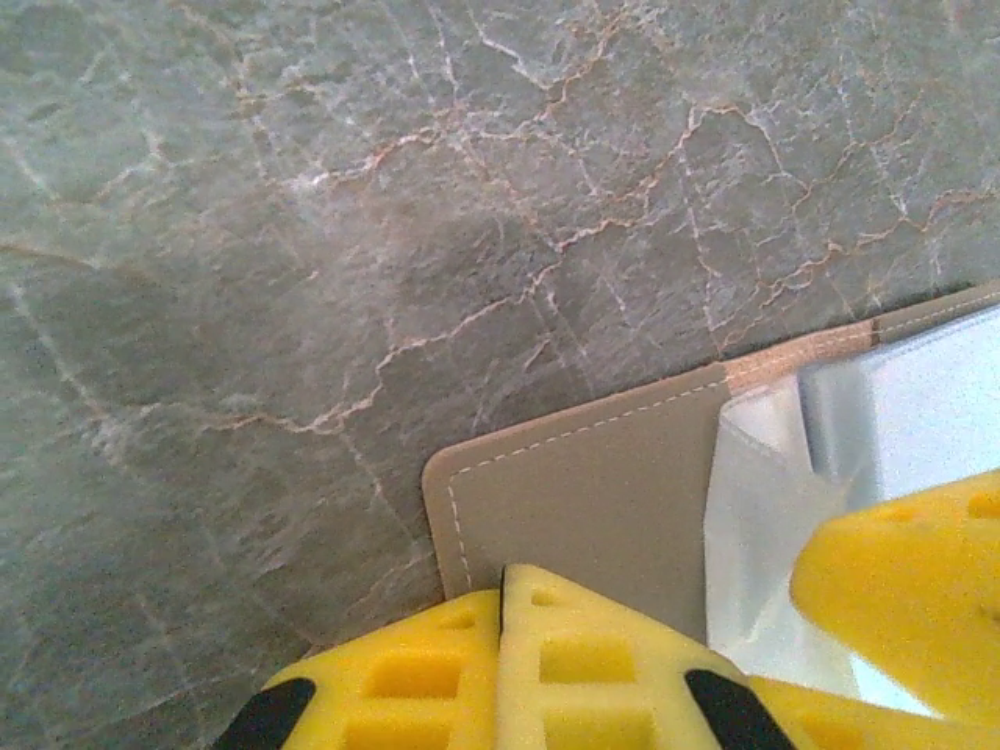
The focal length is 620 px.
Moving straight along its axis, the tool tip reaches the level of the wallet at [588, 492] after 0.6in.
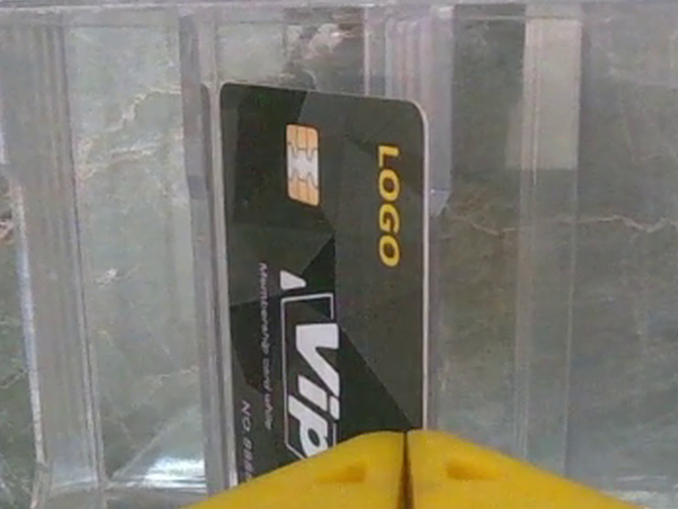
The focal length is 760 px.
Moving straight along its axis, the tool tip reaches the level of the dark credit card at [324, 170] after 0.9in.
